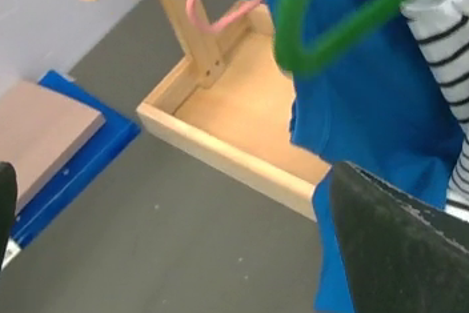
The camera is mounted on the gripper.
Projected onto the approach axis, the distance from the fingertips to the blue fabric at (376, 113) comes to 15 centimetres.
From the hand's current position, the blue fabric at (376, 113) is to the right.
